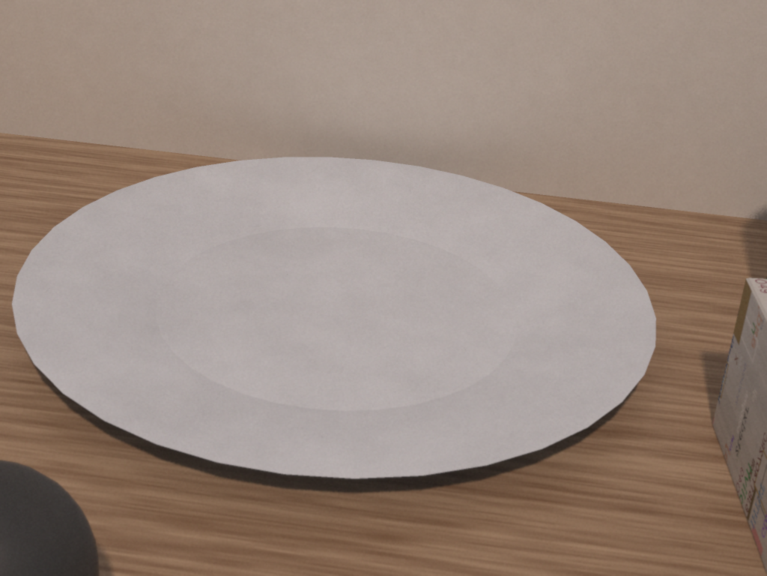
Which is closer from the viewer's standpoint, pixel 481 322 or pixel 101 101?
pixel 481 322

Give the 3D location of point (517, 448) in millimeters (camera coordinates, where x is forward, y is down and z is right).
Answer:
(429, 54, 45)

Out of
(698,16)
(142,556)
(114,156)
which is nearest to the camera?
(142,556)

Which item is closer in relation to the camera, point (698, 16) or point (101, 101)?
point (698, 16)

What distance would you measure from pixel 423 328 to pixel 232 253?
0.099 meters

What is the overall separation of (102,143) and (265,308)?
192mm

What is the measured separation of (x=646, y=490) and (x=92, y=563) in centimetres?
19.6

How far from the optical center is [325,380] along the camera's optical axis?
1.568 feet

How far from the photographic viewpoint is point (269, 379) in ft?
1.562

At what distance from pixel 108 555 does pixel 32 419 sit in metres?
0.079

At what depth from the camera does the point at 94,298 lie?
0.506 m

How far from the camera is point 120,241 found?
0.548m

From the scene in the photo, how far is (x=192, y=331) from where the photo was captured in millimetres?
502

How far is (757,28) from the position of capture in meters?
0.592

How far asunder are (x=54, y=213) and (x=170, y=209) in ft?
0.191

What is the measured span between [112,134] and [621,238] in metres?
0.263

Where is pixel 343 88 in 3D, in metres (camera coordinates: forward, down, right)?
(0.633, -0.098, -0.020)

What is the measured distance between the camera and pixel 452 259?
0.570 meters

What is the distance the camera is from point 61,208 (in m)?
0.597

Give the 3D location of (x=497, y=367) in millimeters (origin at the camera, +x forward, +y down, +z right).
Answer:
(494, 30, 44)

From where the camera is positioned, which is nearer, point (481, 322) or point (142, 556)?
point (142, 556)

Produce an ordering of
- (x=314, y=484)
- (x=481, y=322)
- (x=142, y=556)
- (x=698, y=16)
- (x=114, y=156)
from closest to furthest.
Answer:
1. (x=142, y=556)
2. (x=314, y=484)
3. (x=481, y=322)
4. (x=698, y=16)
5. (x=114, y=156)

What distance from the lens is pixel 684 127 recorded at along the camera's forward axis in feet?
2.032
